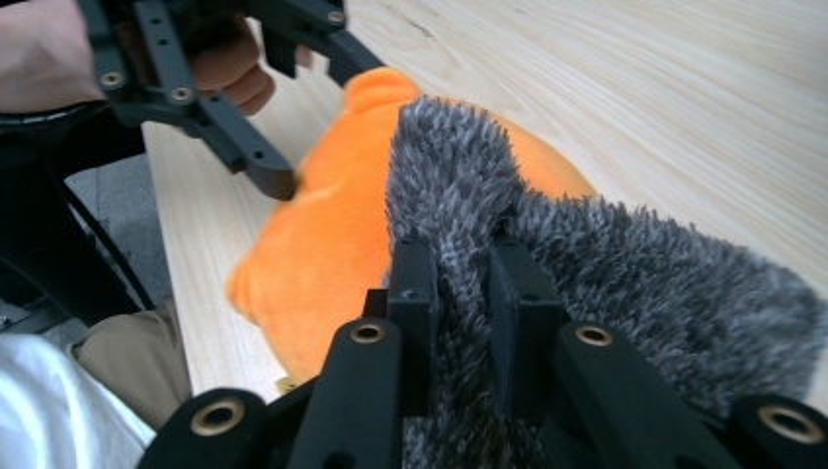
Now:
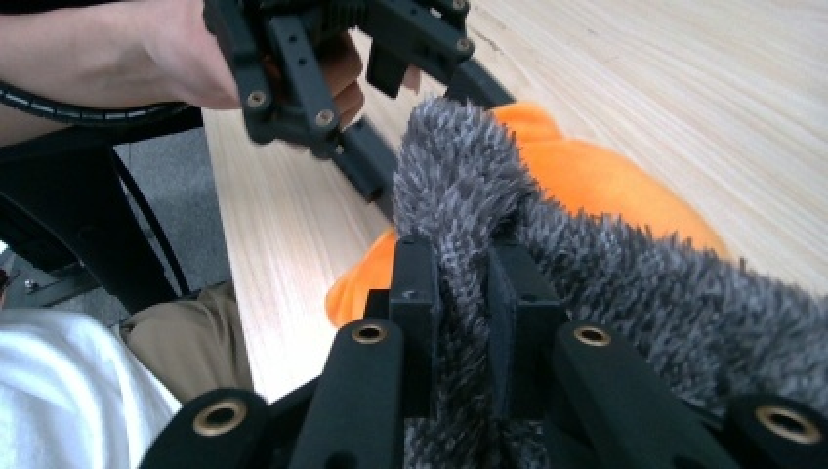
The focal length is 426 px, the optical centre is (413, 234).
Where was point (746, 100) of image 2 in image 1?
[664, 62]
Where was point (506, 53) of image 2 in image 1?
[438, 39]
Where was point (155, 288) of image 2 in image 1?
[114, 307]
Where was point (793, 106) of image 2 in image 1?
[706, 64]
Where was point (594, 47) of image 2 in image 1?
[522, 26]
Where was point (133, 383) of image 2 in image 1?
[80, 396]
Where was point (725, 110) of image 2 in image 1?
[644, 73]
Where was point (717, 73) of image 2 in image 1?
[637, 39]
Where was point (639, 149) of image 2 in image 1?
[563, 117]
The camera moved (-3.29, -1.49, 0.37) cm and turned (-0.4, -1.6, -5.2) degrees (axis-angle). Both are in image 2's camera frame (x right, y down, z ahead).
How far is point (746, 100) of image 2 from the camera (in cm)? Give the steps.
Match in image 1: (664, 62)
Lens distortion: small
Without the rotation = (664, 62) rotated by (0.4, 1.6, 5.2) degrees = (696, 80)
Disparity in x = 696 - 746 = -50 px
Pixels from centre = 696 - 413 = 283 px
Depth = (focal length * move right - pixels from centre * move ahead) / disparity = (426 * (-3.29) - 283 * 0.37) / (-50) = (-1401.54 - 104.71) / (-50) = -1506.25 / (-50) = 30.1 cm
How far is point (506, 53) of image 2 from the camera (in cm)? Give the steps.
Match in image 1: (438, 39)
Lens distortion: small
Without the rotation = (438, 39) rotated by (0.4, 1.6, 5.2) degrees = (468, 39)
Disparity in x = 468 - 506 = -38 px
Pixels from centre = 468 - 413 = 55 px
Depth = (focal length * move right - pixels from centre * move ahead) / disparity = (426 * (-3.29) - 55 * 0.37) / (-38) = (-1401.54 - 20.35) / (-38) = -1421.89 / (-38) = 37.4 cm
